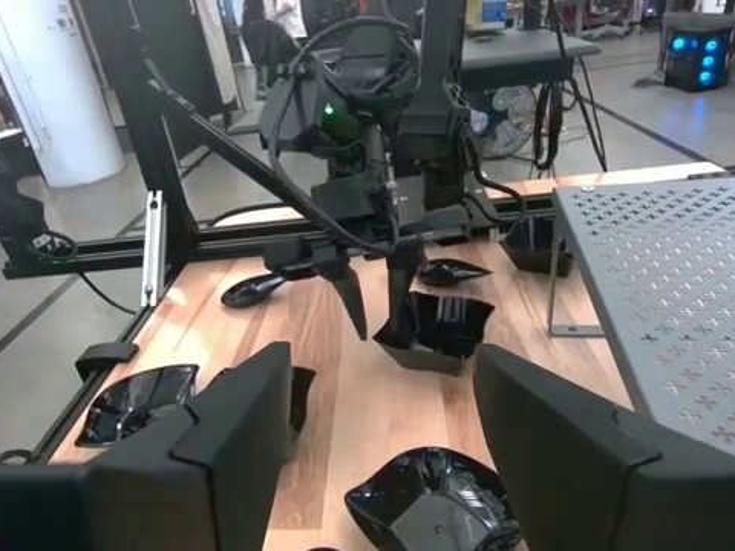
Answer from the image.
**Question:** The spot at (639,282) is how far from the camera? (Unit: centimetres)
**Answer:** Looking through the camera, the spot at (639,282) is about 27.5 centimetres away.

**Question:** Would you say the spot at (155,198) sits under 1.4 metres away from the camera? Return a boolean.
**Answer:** True

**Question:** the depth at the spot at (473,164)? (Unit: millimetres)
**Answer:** The distance between the lens and the spot at (473,164) is 644 millimetres.

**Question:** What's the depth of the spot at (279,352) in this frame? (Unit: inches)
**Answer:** Measured from the camera, the spot at (279,352) is 3.9 inches away.

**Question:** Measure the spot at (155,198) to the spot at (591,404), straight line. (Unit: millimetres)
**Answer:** The distance from the spot at (155,198) to the spot at (591,404) is 698 millimetres.

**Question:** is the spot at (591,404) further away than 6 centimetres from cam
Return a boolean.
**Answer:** True

